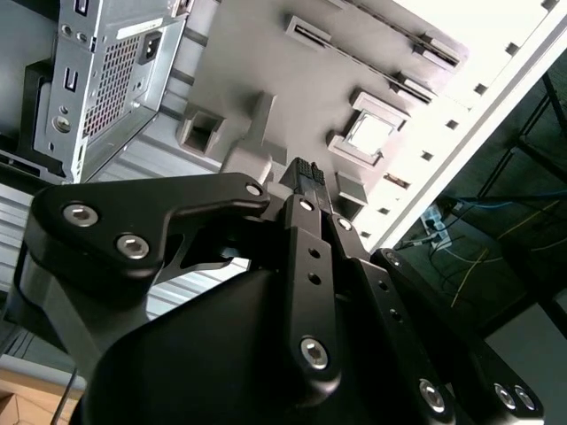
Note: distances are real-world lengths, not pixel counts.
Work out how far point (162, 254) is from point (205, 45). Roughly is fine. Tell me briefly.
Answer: That's roughly 297 mm.
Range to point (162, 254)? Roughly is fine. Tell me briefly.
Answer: I'd estimate 74 mm.
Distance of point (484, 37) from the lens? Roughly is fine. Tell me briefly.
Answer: Estimated at 309 mm.
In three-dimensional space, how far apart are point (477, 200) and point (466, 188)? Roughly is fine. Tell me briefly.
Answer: Around 105 mm, point to point.
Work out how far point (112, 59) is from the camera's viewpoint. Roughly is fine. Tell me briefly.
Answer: Its depth is about 221 mm.
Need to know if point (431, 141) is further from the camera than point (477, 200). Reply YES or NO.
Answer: NO
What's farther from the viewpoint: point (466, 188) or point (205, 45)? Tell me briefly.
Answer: Point (466, 188) is farther.
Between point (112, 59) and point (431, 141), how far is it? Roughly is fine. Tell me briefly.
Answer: Straight line: 301 mm.
